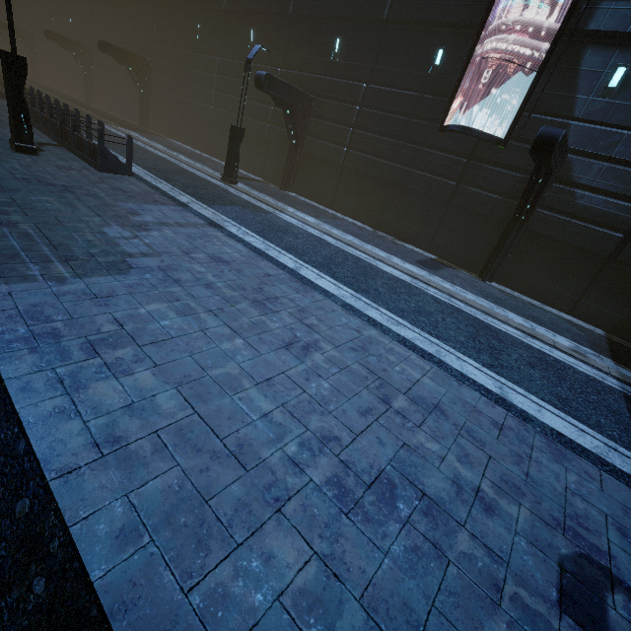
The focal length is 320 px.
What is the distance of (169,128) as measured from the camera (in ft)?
85.1

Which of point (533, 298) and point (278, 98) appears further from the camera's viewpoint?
point (278, 98)

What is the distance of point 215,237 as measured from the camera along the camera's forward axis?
803 cm

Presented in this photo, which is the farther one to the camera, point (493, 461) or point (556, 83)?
point (556, 83)

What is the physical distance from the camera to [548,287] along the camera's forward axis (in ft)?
40.1

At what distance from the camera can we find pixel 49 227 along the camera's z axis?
5.84 m

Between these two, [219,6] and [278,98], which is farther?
[219,6]

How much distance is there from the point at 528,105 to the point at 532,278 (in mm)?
6326

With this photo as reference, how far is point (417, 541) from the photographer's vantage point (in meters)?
2.71

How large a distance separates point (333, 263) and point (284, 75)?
15.0 metres

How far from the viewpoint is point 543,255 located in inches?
477

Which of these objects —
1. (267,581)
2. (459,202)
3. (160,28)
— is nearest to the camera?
(267,581)

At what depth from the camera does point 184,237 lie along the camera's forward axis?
741 centimetres

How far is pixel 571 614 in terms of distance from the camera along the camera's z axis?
8.40 ft

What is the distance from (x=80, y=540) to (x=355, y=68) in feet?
63.0

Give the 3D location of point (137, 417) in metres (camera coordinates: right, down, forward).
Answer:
(-1.68, 0.96, 2.97)

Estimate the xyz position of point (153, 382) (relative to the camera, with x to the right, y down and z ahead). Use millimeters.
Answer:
(-1745, 716, 3395)

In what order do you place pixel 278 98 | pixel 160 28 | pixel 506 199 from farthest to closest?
pixel 160 28 > pixel 278 98 > pixel 506 199

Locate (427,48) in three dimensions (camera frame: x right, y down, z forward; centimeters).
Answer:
(469, -1119, 1323)

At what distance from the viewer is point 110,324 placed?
399 cm

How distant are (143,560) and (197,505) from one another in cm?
46

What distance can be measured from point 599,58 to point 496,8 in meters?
4.05

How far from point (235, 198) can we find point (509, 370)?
443 inches
